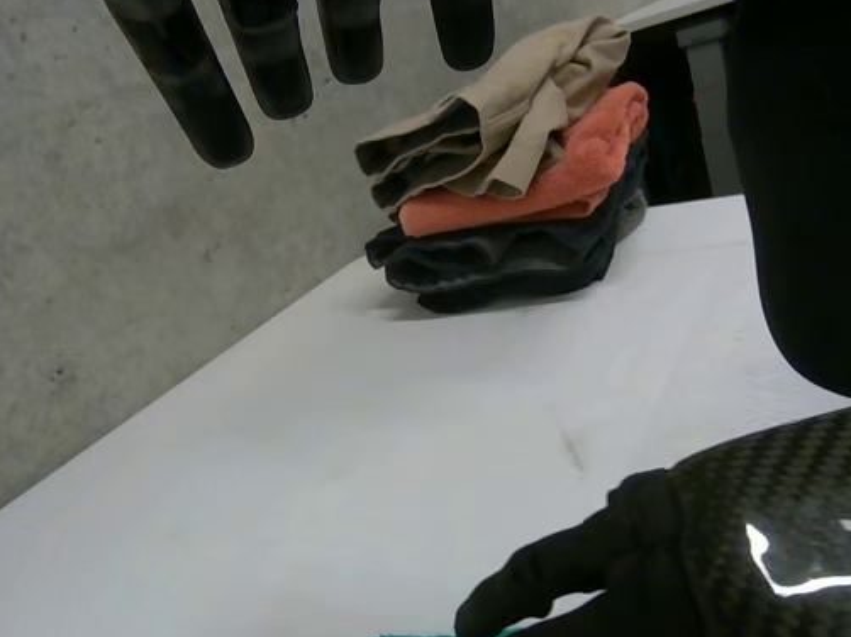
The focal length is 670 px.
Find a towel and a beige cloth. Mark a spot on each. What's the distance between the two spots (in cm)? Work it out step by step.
Towel: at (570, 188), depth ≈ 53.2 cm
Beige cloth: at (487, 136), depth ≈ 51.7 cm
Offset in the image plane ≈ 7.7 cm
Depth offset = 53.2 − 51.7 = 1.5 cm
Total distance = √(offset in the image plane² + depth offset²) = √(7.7² + 1.5²) = 7.8 cm
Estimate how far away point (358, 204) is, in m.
0.976
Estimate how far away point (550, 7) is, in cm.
152.0
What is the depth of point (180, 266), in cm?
73.8
